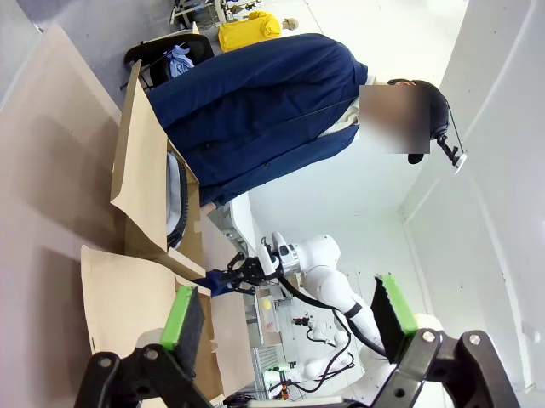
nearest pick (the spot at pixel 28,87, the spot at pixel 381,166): The spot at pixel 28,87
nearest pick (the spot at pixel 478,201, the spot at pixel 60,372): The spot at pixel 60,372
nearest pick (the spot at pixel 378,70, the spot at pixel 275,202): The spot at pixel 378,70
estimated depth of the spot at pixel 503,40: 1.71 m
